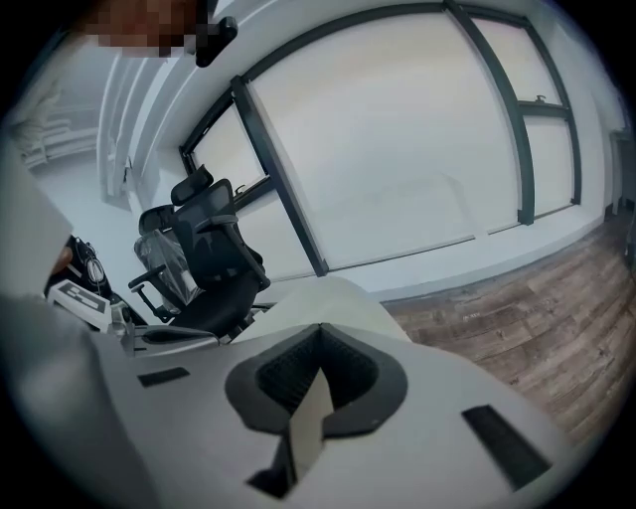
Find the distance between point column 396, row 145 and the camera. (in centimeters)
72.2
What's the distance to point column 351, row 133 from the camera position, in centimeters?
76.6
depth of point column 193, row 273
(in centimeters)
81.8
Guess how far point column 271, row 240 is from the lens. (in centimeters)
127.9
